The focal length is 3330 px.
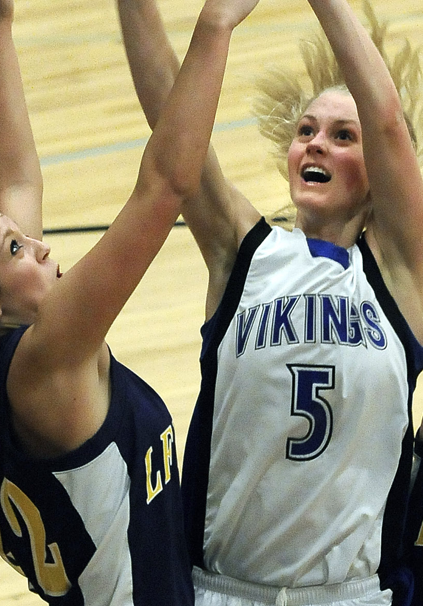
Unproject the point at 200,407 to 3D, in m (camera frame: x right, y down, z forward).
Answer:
(-0.02, 0.19, 6.08)

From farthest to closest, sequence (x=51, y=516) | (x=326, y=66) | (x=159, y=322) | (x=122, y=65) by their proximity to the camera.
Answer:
(x=122, y=65), (x=159, y=322), (x=326, y=66), (x=51, y=516)

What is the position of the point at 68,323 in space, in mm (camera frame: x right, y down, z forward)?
(-221, 31, 5159)

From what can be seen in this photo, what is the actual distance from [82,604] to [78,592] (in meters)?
0.02

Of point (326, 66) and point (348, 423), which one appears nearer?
point (348, 423)

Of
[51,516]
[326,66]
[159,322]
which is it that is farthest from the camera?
[159,322]

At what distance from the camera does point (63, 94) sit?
14.3 metres

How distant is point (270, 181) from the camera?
12.6 m

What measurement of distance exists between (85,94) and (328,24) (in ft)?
27.7

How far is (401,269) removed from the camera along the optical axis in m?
6.15

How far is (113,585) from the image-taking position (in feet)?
18.2

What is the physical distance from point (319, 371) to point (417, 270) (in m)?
0.41

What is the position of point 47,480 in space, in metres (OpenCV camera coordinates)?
(-0.26, 0.29, 5.37)

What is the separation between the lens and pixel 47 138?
44.5 feet

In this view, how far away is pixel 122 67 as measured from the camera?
14796 mm

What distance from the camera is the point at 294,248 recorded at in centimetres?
618

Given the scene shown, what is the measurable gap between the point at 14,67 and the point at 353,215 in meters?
0.74

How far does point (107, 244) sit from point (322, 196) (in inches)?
45.3

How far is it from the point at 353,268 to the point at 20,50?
900 cm

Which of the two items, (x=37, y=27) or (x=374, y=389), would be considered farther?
(x=37, y=27)

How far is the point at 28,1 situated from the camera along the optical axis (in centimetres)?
1592

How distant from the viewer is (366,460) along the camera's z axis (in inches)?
231
